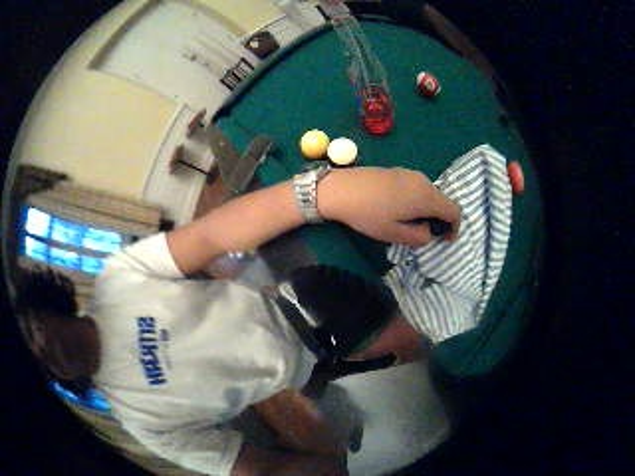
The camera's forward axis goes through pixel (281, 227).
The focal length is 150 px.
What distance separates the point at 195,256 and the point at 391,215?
0.31 meters

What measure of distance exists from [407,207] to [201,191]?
2564mm

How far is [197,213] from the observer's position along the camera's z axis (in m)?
2.12

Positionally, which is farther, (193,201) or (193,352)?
(193,201)

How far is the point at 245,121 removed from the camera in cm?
48.9

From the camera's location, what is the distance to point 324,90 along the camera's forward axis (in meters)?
0.31

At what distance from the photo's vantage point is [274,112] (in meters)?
0.40

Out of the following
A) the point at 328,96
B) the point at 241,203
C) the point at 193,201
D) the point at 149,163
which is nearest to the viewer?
the point at 241,203

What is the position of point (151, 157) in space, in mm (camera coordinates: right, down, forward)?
(-1734, -945, 1540)

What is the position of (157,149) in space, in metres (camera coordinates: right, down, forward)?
(-1.663, -1.057, 1.557)

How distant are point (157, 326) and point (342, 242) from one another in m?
0.34

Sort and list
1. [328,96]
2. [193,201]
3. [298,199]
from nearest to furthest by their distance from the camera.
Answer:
[298,199] < [328,96] < [193,201]

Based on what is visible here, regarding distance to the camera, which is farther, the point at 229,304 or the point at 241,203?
the point at 229,304

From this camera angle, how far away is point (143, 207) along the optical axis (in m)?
1.54

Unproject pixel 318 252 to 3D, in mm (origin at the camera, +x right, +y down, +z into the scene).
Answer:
(54, 36, 215)

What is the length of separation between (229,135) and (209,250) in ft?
1.34

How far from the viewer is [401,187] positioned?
3.46 inches

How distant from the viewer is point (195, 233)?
26.8 centimetres

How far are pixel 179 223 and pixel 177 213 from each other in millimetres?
166

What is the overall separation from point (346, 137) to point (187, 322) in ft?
1.55

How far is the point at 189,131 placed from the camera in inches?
61.81

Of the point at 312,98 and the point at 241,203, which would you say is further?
the point at 312,98

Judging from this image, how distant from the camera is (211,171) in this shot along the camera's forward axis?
2.11m
